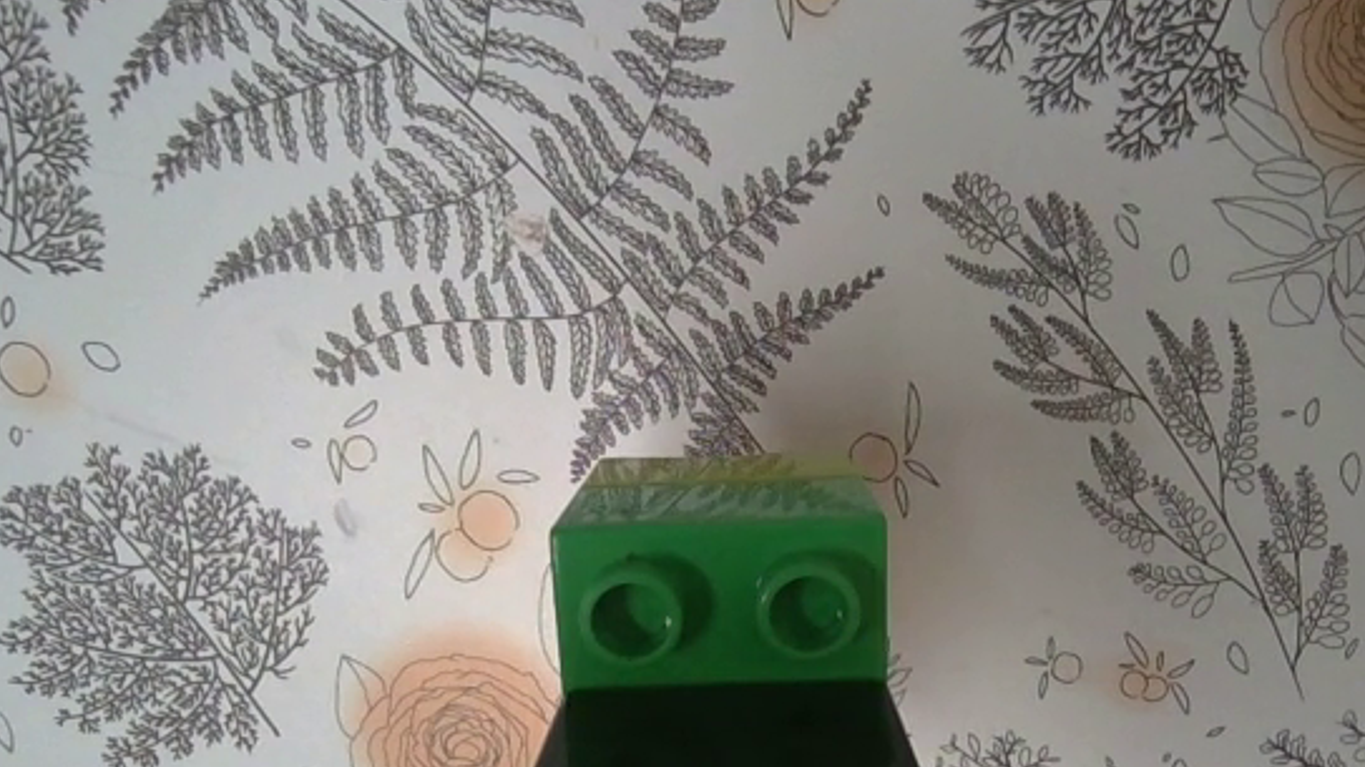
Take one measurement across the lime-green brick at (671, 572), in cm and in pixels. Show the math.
Physical span ≈ 3.0 cm
Edge pixels: (555, 576), (886, 565)
Apparent span = √((886 − 555)² + (576 − 565)²) = 331 px
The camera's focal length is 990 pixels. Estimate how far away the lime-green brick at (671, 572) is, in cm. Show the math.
Distance from the camera = focal length × physical span ÷ apparent span = 990 × 3.0 ÷ 331 = 9.0 cm
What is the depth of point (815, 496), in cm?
9.7
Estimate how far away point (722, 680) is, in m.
0.090
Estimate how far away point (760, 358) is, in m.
0.163
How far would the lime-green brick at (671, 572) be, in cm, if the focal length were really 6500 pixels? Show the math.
Distance from the camera = focal length × physical span ÷ apparent span = 6500 × 3.0 ÷ 331 = 58.9 cm
